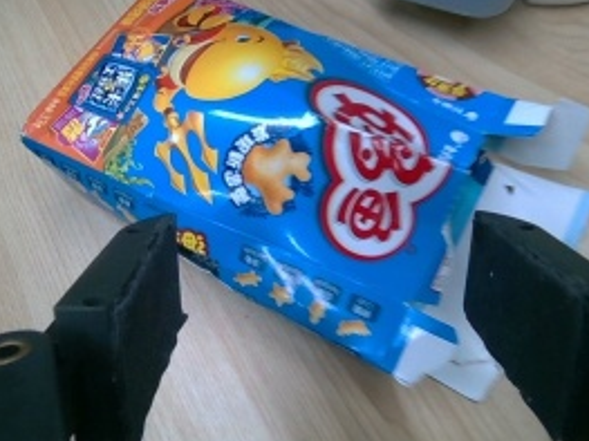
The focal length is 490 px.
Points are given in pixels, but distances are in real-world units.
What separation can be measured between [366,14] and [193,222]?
0.141 m

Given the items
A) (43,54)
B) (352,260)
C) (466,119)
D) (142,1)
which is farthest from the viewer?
(43,54)

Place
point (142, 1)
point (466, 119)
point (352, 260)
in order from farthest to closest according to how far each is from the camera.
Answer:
1. point (142, 1)
2. point (466, 119)
3. point (352, 260)

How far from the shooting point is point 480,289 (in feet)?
0.322

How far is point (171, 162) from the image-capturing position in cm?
16.1

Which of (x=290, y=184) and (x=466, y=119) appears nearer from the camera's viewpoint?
(x=290, y=184)

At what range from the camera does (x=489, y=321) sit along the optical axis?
0.095 metres

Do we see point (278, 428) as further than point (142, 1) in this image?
No

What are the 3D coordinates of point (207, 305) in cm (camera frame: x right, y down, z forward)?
(-3.3, 3.2, 18.5)

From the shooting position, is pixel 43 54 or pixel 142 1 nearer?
pixel 142 1

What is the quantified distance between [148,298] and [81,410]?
18 millimetres

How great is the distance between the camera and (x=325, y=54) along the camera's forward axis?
177mm

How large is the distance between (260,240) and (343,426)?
0.067m

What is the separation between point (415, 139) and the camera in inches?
6.45

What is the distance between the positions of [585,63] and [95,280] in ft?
0.705

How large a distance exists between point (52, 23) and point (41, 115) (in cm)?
11.8

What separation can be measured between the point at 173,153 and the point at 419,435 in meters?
0.122

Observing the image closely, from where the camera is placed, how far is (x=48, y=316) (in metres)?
0.193

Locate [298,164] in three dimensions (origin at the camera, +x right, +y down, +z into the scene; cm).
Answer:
(0.1, -1.7, 15.1)

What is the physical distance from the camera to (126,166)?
165 mm

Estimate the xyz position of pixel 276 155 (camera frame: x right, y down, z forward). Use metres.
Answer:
(-0.006, -0.020, 0.153)

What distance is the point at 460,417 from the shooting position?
158 mm

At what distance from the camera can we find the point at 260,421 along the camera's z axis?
0.166m
